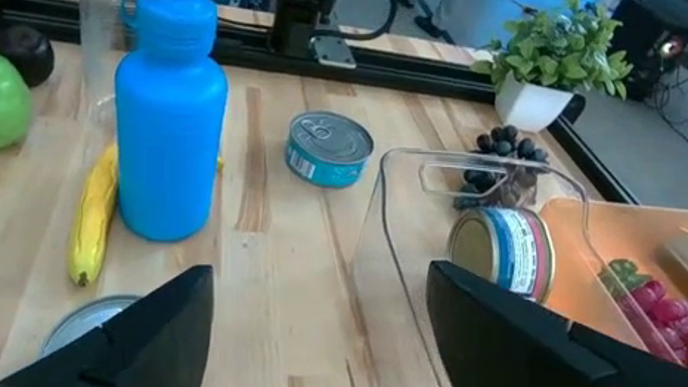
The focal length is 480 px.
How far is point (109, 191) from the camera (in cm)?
36.5
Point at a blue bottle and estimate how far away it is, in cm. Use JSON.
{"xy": [172, 86], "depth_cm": 29.2}
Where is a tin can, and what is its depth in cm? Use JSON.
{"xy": [328, 149], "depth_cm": 46.2}
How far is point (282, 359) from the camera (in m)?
0.326
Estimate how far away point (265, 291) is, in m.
0.364
